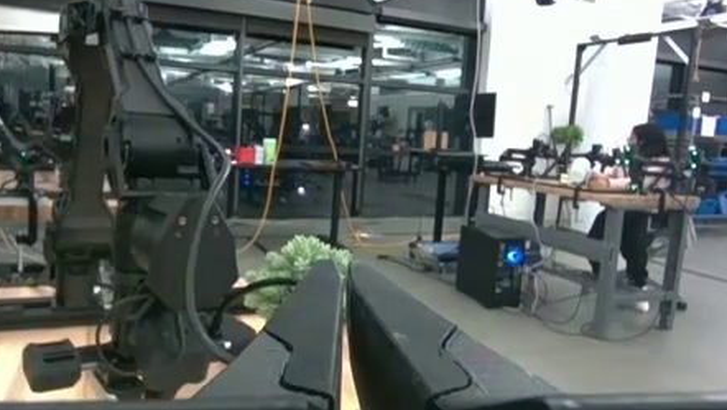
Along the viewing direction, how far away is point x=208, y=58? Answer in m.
roughly 4.721 meters
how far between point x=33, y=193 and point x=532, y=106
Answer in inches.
roughly 183.5 inches
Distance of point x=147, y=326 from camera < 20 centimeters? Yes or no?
no
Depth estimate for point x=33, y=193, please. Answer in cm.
roughly 157.0 centimeters
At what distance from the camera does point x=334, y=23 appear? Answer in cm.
roughly 509.7 centimeters
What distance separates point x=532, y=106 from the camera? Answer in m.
roughly 5.305 meters
